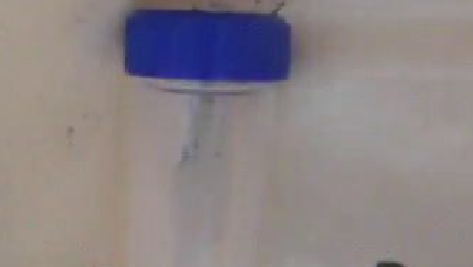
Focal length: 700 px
Next: overall length of the blue cap at (207, 45). Use mm.

~33mm

Camera distance of the blue cap at (207, 45)? Use mm.

~131mm

How far should the jaws open to grab the blue cap at (207, 45)? Use mm.

~12mm

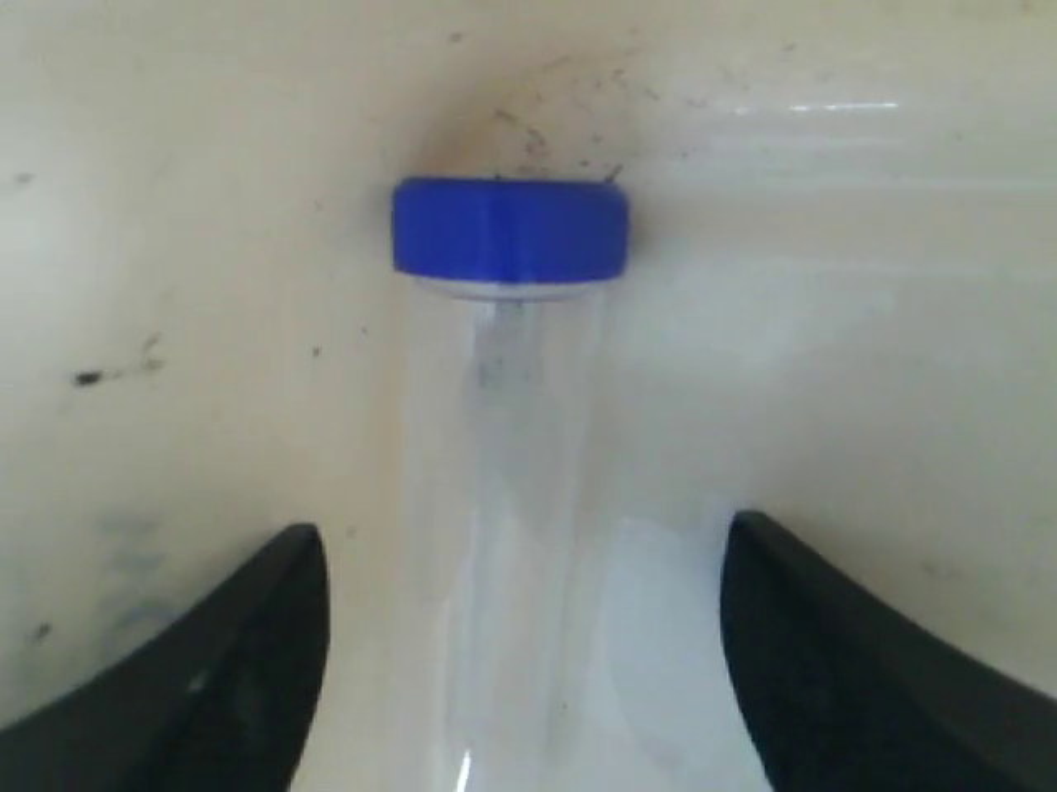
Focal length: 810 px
Camera distance of the blue cap at (509, 228)? Use mm.

~96mm

